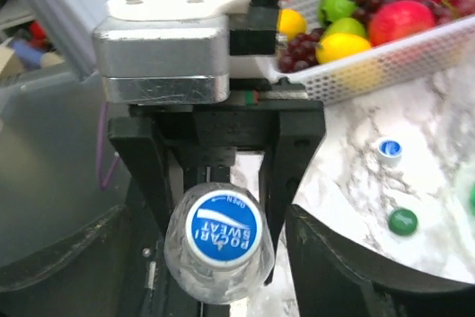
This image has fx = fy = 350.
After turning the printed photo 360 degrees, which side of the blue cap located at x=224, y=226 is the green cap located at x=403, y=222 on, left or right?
right
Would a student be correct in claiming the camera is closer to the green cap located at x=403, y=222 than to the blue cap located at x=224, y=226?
no
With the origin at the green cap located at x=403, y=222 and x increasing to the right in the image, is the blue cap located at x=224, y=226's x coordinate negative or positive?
negative
